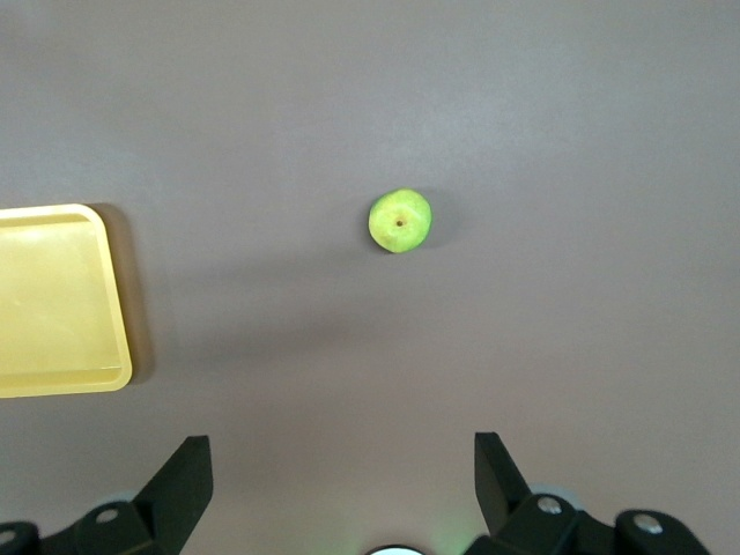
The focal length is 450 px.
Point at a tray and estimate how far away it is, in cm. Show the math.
Position in the image: (63, 334)
Opposite edges: (54, 206), (66, 392)
Span in pixels = √((66 - 54)² + (392 - 206)²) = 186 px
Physical span ≈ 26.7 cm
Depth = focal length × physical span / span in pixels = 450 × 26.7 / 186 = 64.6 cm
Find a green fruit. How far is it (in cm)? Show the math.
Position in the image: (399, 224)
Opposite edges: (400, 189), (400, 252)
Span in pixels = 252 - 189 = 63 px
Physical span ≈ 7.6 cm
Depth = focal length × physical span / span in pixels = 450 × 7.6 / 63 = 54.3 cm
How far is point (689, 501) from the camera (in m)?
0.67
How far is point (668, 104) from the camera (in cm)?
54.7
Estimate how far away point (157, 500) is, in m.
0.11
